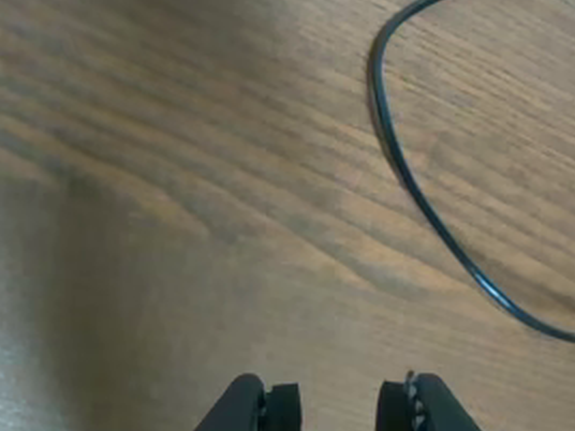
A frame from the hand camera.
Is the separation between the spot at (402, 296) and the camera under 10 cm?
Answer: no
What is the distance between the camera and the spot at (342, 271)?
Answer: 31.1 cm
I want to know how far the spot at (121, 76) is from the camera.
Answer: 29.3 cm
